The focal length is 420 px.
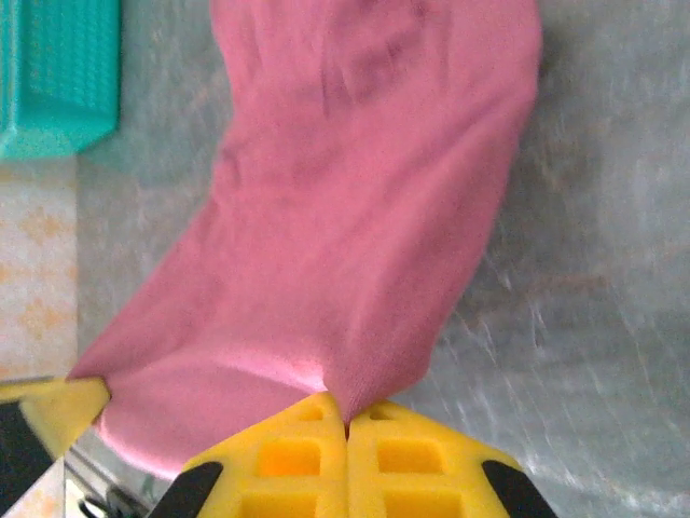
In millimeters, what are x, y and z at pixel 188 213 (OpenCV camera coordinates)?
(-146, -38, 381)

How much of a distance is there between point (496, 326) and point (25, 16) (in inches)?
20.35

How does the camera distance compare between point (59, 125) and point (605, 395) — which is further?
point (59, 125)

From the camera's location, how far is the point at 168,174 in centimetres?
41.1

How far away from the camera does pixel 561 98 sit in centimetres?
16.9

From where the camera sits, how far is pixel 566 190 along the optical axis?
0.17 m

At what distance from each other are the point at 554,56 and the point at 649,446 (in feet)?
0.50

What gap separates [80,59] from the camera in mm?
458

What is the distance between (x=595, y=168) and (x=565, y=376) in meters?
0.08

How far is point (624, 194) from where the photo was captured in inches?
6.06

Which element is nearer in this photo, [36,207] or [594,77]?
[594,77]

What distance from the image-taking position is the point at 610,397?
0.511ft

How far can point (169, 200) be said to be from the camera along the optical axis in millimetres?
408

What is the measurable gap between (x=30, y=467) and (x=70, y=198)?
1.916 ft

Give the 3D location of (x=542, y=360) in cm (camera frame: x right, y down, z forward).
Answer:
(7.9, 4.3, 17.2)

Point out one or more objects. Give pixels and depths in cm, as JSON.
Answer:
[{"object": "basket", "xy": [54, 76], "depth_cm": 43.5}]

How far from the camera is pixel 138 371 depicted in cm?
23.8

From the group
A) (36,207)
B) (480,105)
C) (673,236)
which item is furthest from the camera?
(36,207)
